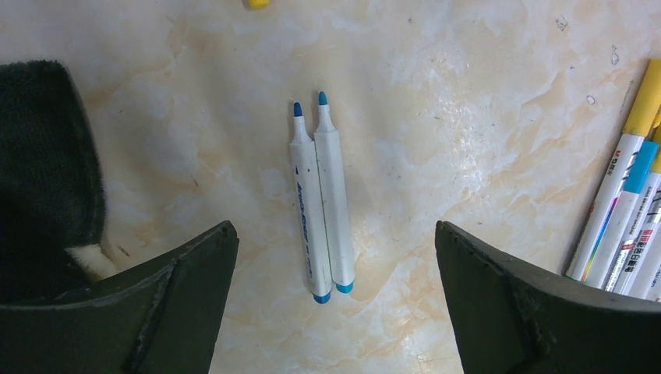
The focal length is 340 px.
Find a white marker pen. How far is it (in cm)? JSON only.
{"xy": [326, 135], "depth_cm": 16.9}
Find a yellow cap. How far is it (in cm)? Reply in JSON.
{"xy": [643, 118], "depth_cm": 18.6}
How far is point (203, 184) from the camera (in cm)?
17.7
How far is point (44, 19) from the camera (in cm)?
15.0
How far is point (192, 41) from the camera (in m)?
0.159
